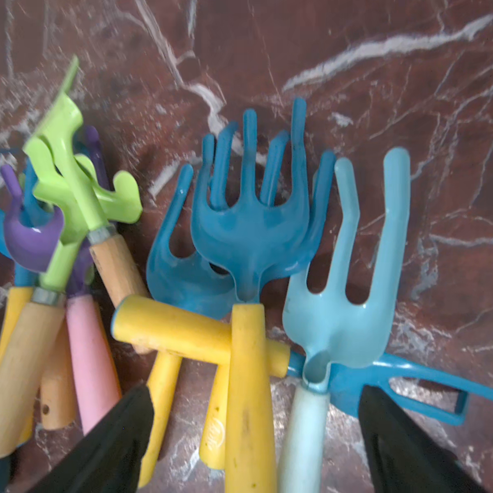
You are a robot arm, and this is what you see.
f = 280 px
Aiming the tool tip at the pale-blue handle at (305,426) without moving forward requires 25 mm to the right and 51 mm down.
Seen from the wrist camera, the yellow handle at (245,384) is offset from the fingertips by 4 mm to the left.
Along where the gripper points, the separation between its tips and the pale-blue handle at (305,426) is 23 mm.
Only counting the approach direction, the yellow handle at (245,384) is forward of the fingertip plane by 27 mm.
